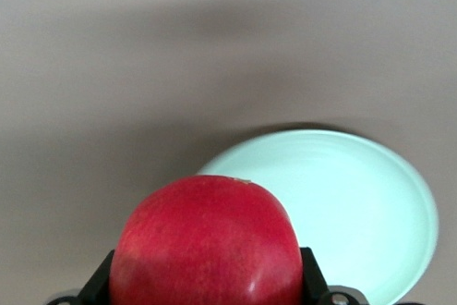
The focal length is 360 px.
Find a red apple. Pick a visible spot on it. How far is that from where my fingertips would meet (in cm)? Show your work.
Where the fingertips would meet: at (211, 262), depth ≈ 16.4 cm
Red apple: at (207, 271), depth ≈ 11.7 cm
Ahead = object depth - fingertip depth = 11.7 - 16.4 = -4.7 cm
Right of the fingertips ≈ 0.2 cm
Down from the fingertips ≈ -1.4 cm
Total distance = sqrt(ahead^2 + right^2 + down^2) = sqrt((-4.7)^2 + 0.2^2 + (-1.4)^2) = 4.9 cm
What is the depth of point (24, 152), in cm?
32.1
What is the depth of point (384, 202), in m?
0.314
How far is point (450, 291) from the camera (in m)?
0.362
